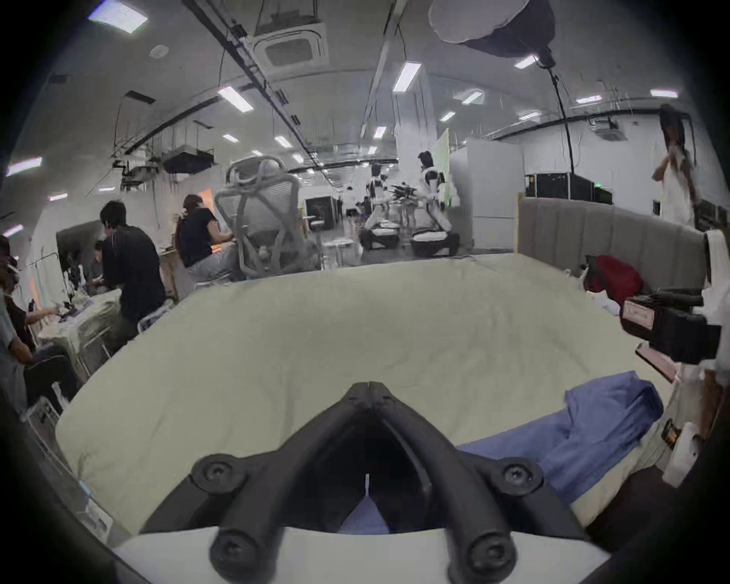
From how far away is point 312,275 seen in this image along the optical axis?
1.029 meters

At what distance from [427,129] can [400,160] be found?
4.087 ft

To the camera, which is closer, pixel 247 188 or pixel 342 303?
pixel 342 303

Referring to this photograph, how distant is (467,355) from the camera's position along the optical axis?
399 mm

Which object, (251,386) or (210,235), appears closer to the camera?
(251,386)

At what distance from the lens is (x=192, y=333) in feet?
1.876

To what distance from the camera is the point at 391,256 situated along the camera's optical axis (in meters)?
3.246

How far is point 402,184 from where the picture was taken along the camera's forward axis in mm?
2655

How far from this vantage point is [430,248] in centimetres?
288.8

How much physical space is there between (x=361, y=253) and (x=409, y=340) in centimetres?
333.0

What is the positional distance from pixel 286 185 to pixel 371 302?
2.704 ft

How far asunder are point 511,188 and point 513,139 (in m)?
5.671

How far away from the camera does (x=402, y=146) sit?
491.9cm

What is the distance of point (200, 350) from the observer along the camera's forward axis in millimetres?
479

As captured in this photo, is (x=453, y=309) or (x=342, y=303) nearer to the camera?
(x=453, y=309)

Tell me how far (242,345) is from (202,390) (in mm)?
176

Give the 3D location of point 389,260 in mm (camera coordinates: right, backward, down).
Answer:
(336, -3072, -462)

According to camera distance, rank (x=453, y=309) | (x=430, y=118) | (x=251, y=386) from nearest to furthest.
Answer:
(x=251, y=386) → (x=453, y=309) → (x=430, y=118)

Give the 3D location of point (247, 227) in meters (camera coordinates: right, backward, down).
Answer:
(-0.689, -1.109, -0.381)

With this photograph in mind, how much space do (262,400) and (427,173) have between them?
121.46 inches

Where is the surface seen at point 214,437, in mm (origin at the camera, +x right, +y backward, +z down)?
(-246, -244, 236)

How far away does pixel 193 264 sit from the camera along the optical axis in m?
1.249

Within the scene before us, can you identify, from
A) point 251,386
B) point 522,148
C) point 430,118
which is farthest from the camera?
point 430,118
